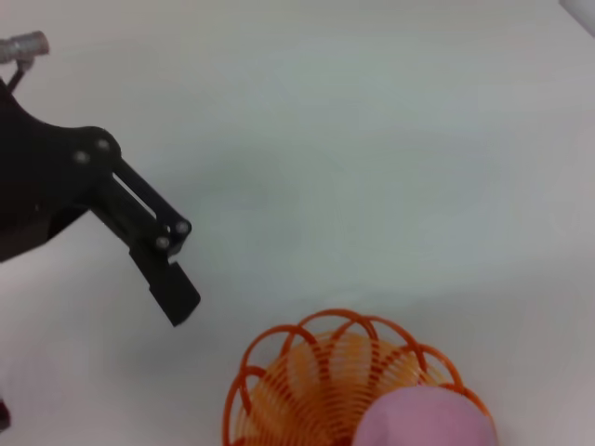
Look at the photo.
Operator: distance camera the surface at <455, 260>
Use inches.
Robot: About 13.3 inches.
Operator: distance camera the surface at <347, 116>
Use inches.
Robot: About 16.6 inches.
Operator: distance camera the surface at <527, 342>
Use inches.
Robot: About 12.0 inches.
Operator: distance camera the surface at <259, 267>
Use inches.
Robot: About 13.4 inches.
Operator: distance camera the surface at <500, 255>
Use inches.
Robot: About 13.4 inches.
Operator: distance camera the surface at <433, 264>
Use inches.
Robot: About 13.3 inches.
